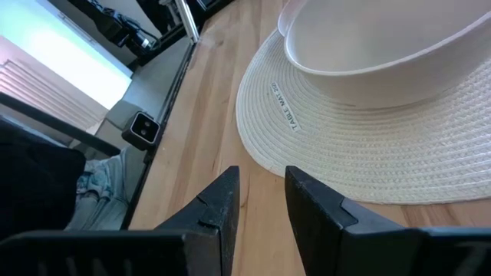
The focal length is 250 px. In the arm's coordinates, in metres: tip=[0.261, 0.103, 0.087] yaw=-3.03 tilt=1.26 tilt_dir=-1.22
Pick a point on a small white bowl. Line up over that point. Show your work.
Small white bowl: at (382, 52)
Where the gripper would land: (345, 251)
Error right in the picture ≈ 0.089 m
Error up in the picture ≈ 0.158 m
Picture right, in the arm's axes = (cos(yaw), sin(yaw)) = (cos(-3.03), sin(-3.03)) = (-0.994, -0.111)
Picture up, in the arm's axes = (-sin(yaw), cos(yaw)) = (0.111, -0.994)
Move = error right · picture right + error up · picture up = 0.089 · (-0.994, -0.111) + 0.158 · (0.111, -0.994) = (-0.071, -0.167) m
Goal = tip + move = (0.261, 0.103) + (-0.071, -0.167) = (0.190, -0.064) m
Length of the move = √((-0.071)² + (-0.167)²) = 0.181 m
Lined up already (within 0.02 m)? 0.181 ≥ 0.02, so no
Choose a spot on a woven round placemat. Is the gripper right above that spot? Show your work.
Woven round placemat: at (403, 154)
Where the gripper would land: (345, 251)
Error right in the picture ≈ 0.058 m
Error up in the picture ≈ 0.051 m
Picture right, in the arm's axes = (cos(yaw), sin(yaw)) = (cos(-3.03), sin(-3.03)) = (-0.994, -0.111)
Picture up, in the arm's axes = (-sin(yaw), cos(yaw)) = (0.111, -0.994)
Move = error right · picture right + error up · picture up = 0.058 · (-0.994, -0.111) + 0.051 · (0.111, -0.994) = (-0.052, -0.057) m
Goal = tip + move = (0.261, 0.103) + (-0.052, -0.057) = (0.209, 0.046) m
Length of the move = √((-0.052)² + (-0.057)²) = 0.077 m
Lined up (within 0.02 m)? 0.077 ≥ 0.02, so no
